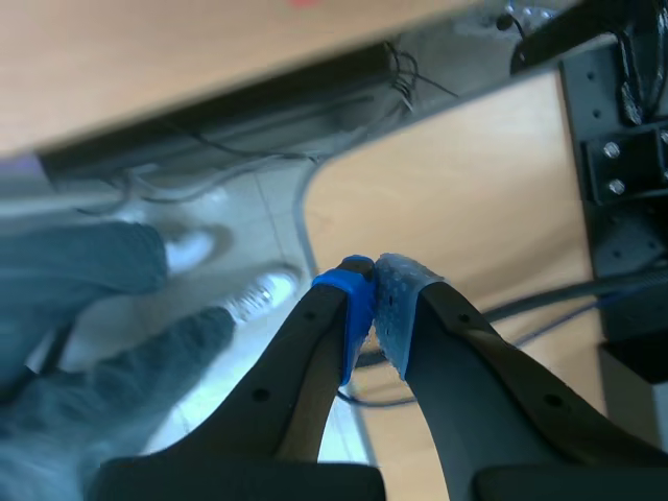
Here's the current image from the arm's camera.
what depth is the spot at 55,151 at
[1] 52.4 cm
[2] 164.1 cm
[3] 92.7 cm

[1] 52.4 cm

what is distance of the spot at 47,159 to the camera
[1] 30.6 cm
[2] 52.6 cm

[2] 52.6 cm

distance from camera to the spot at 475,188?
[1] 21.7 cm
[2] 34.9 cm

[2] 34.9 cm

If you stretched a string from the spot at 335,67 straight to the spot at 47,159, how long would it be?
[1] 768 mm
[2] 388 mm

[2] 388 mm

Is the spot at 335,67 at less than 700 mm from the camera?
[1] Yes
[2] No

[1] Yes

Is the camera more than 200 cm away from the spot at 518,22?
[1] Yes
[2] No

[2] No

